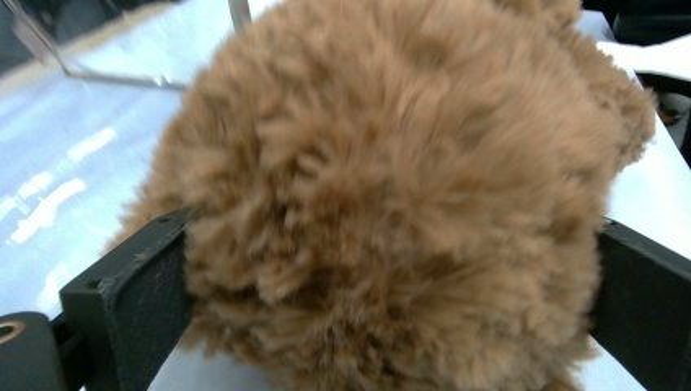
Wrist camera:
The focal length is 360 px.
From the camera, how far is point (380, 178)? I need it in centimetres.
That's 6.3 centimetres.

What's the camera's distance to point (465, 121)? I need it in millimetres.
Its depth is about 66 millimetres.

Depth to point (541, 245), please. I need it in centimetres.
Roughly 6.7 centimetres.

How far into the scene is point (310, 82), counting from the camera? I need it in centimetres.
Its depth is about 6.9 centimetres.

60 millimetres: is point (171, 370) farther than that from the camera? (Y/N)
Y

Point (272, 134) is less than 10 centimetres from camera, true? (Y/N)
Y

